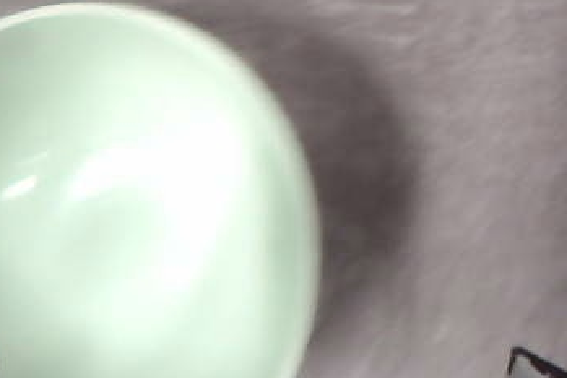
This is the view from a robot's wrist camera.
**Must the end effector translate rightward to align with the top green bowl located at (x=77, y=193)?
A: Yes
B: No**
B

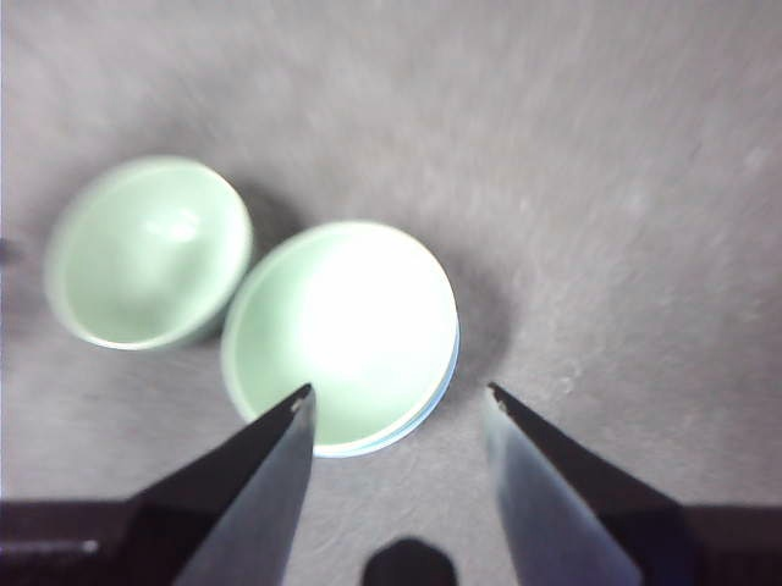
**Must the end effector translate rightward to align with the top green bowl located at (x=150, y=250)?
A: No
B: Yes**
A

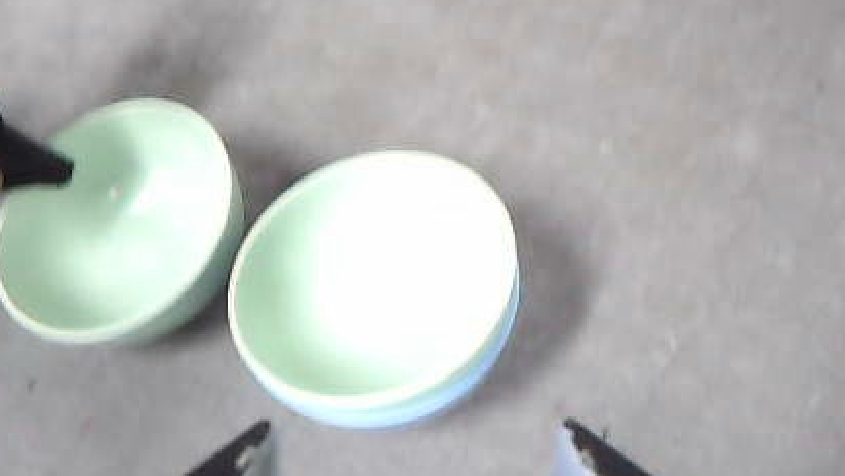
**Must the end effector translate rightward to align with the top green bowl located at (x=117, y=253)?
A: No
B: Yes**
A

